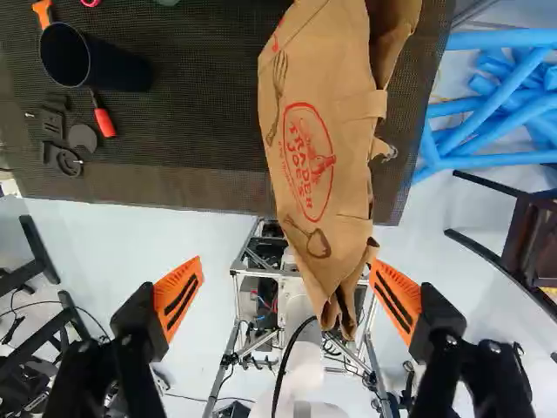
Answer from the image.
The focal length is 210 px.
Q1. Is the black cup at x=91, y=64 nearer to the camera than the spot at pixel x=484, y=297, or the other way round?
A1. the black cup at x=91, y=64

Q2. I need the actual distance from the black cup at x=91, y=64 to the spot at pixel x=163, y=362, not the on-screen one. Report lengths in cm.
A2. 247.9 centimetres

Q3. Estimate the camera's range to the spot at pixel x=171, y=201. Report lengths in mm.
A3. 565 millimetres

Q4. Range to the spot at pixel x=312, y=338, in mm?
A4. 598 millimetres

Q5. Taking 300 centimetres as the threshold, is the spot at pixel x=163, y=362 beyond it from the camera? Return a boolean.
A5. false

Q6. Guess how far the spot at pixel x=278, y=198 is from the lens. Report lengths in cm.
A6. 47.8 centimetres

